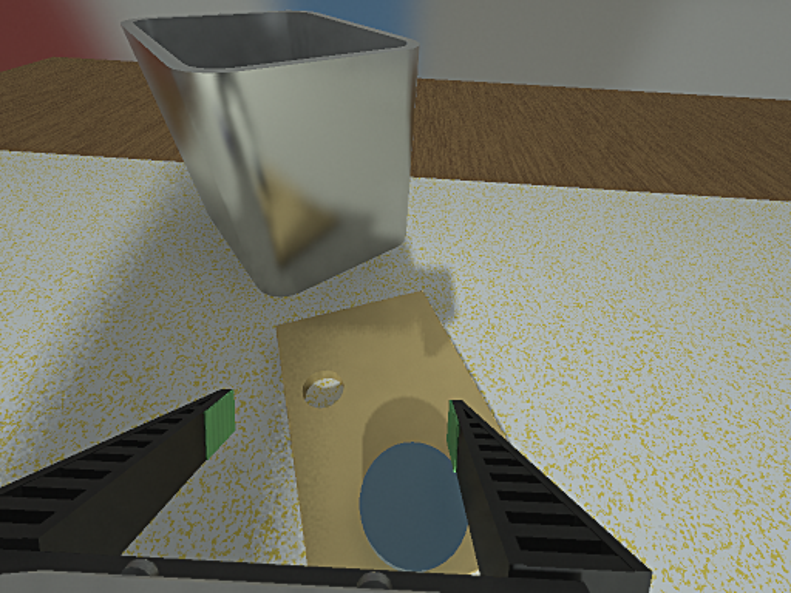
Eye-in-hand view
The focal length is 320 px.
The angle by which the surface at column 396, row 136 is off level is 90 degrees.
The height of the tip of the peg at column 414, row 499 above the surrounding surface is 1.5 cm.
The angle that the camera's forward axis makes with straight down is 42 degrees.
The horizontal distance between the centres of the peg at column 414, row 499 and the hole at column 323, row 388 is 6.4 cm.
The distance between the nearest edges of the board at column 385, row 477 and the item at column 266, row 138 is 2.8 cm.
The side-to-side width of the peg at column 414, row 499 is 3.9 cm.
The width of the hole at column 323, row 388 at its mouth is 2.0 cm.
